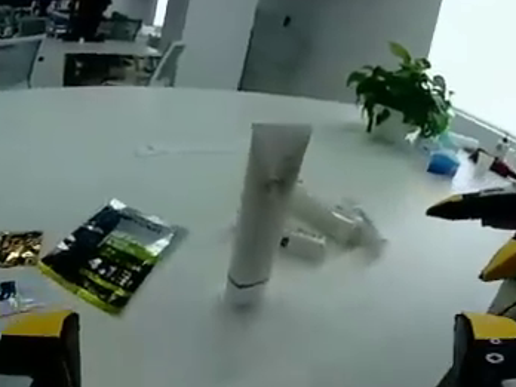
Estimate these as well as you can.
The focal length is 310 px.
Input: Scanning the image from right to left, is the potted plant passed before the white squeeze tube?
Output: Yes.
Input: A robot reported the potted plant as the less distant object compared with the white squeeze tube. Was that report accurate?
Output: No.
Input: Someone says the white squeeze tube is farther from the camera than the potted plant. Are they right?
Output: No.
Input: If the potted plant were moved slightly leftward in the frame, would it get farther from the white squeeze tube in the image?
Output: No.
